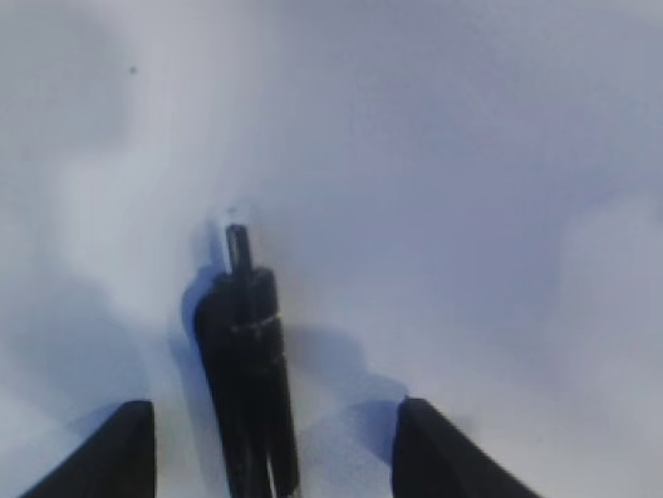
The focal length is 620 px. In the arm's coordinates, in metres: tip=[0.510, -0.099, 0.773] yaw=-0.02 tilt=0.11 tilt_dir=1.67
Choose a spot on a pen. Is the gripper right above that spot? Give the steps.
Pen: pixel (253, 403)
Going straight down, the gripper lands at: (276, 443)
Offset right in the picture ≈ -0.004 m
Offset up in the picture ≈ 0.012 m
Picture right, in the arm's axes = (cos(yaw), sin(yaw)) = (cos(-0.02), sin(-0.02)) = (1.000, -0.020)
Picture up, in the arm's axes = (-sin(yaw), cos(yaw)) = (0.020, 1.000)
Move = offset right × picture right + offset up × picture up = -0.004 × (1.000, -0.020) + 0.012 × (0.020, 1.000) = (-0.004, 0.012) m
Goal = tip + move = (0.510, -0.099) + (-0.004, 0.012) = (0.506, -0.087) m
Length of the move = √((-0.004)² + 0.012²) = 0.013 m
Lined up (within 0.02 m)? 0.013 < 0.02, so yes
